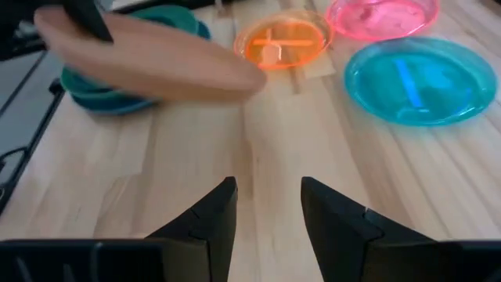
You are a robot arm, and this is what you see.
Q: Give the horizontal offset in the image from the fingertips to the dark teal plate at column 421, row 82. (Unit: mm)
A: 201 mm right, roughly.
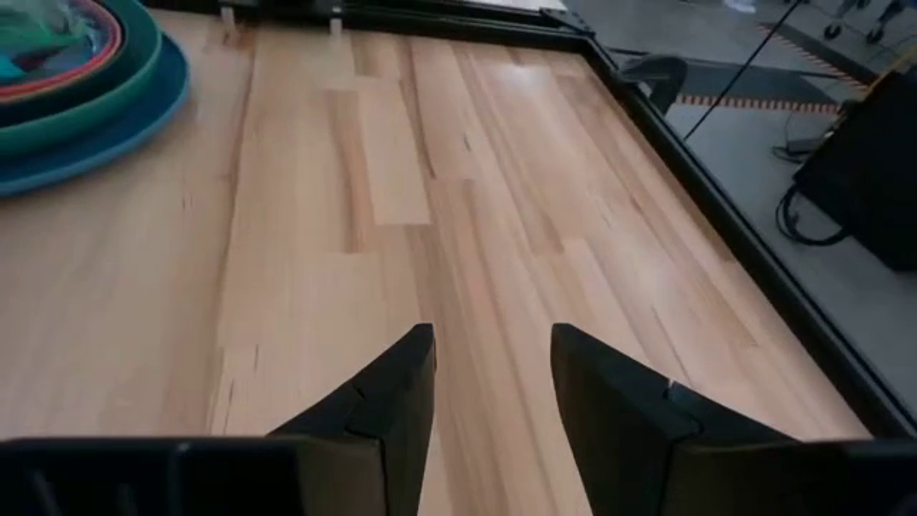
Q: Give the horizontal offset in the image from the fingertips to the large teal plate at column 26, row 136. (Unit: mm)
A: 263 mm left, roughly.
